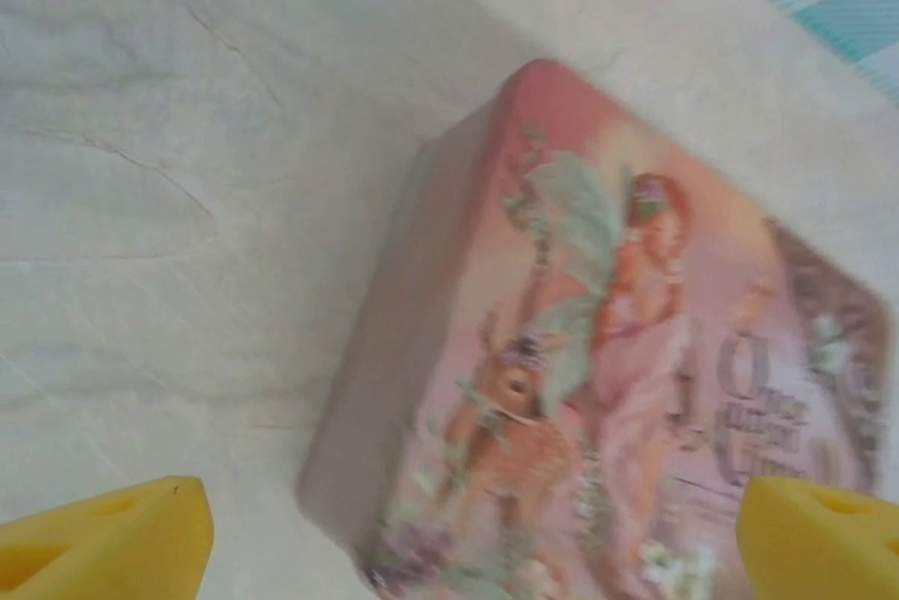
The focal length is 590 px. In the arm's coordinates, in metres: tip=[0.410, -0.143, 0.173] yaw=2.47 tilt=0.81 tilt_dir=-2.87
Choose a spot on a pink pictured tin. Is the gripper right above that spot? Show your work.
Pink pictured tin: pixel (596, 340)
Going straight down, the gripper lands at: (260, 440)
Offset right in the picture: about 0.088 m
Offset up in the picture: about 0.034 m
Picture right, in the arm's axes = (cos(yaw), sin(yaw)) = (cos(2.47), sin(2.47)) = (-0.783, 0.622)
Picture up, in the arm's axes = (-sin(yaw), cos(yaw)) = (-0.622, -0.783)
Move = offset right * picture right + offset up * picture up = 0.088 * (-0.783, 0.622) + 0.034 * (-0.622, -0.783) = (-0.090, 0.028) m
New position = tip + move = (0.410, -0.143) + (-0.090, 0.028) = (0.320, -0.115) m
Length of the move = sqrt((-0.090)^2 + 0.028^2) = 0.094 m
Lined up (within 0.02 m)? 0.094 >= 0.02, so no
